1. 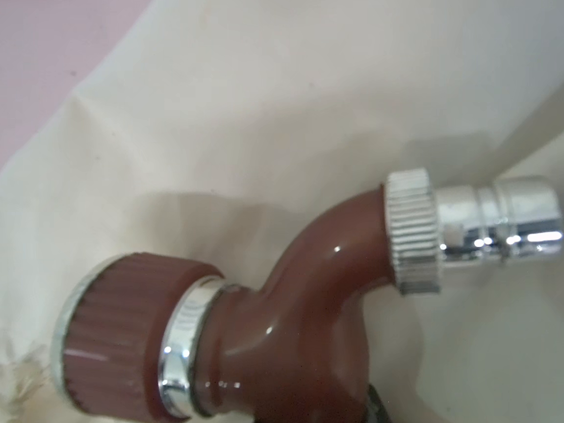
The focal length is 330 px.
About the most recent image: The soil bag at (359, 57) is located 99mm from the end effector's fingertips.
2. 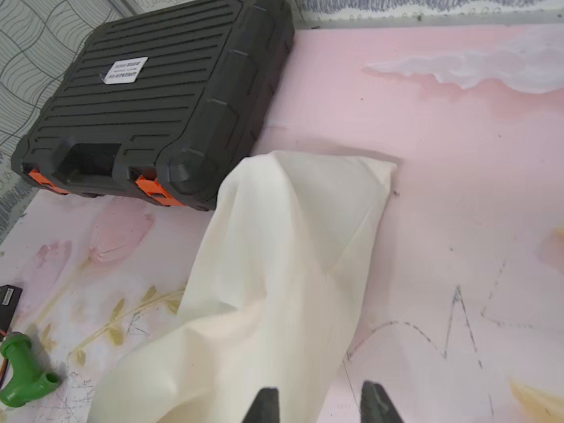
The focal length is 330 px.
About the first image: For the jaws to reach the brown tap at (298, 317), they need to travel 5mm left, 38mm up and 8mm back.
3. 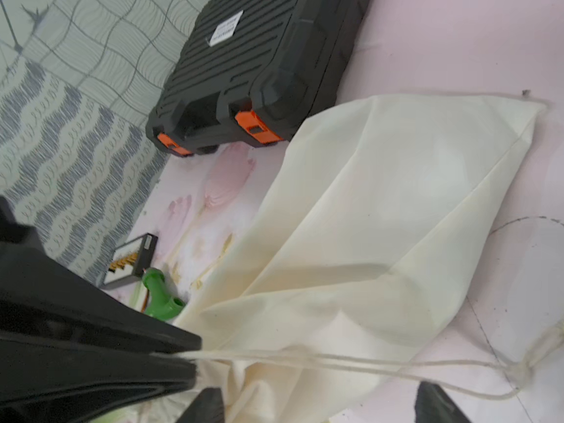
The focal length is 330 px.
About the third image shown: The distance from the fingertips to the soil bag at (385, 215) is 135mm.
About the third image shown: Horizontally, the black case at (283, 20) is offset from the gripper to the left.
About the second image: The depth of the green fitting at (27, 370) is 366mm.
